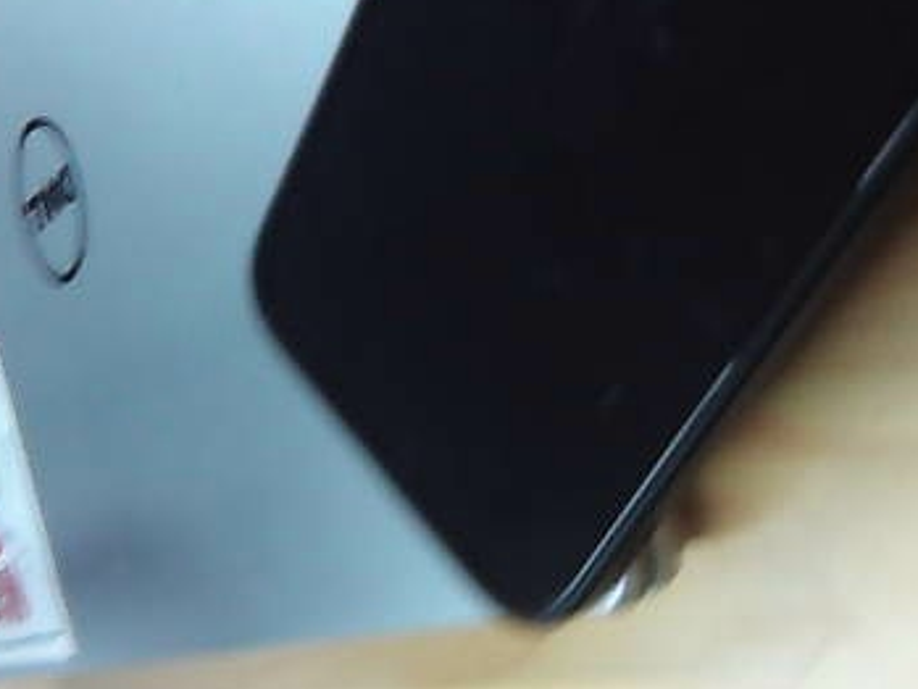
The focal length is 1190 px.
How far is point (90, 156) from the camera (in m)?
0.271
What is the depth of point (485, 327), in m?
0.165
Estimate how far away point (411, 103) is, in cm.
16.9
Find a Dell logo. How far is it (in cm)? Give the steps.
Location: (48, 169)
Opposite edges: (51, 122), (51, 277)
Apparent span = 277 - 122 = 155 px
True span ~ 4.0 cm
Distance from the camera = focal length * true span / apparent span = 1190 * 4.0 / 155 = 30.7 cm
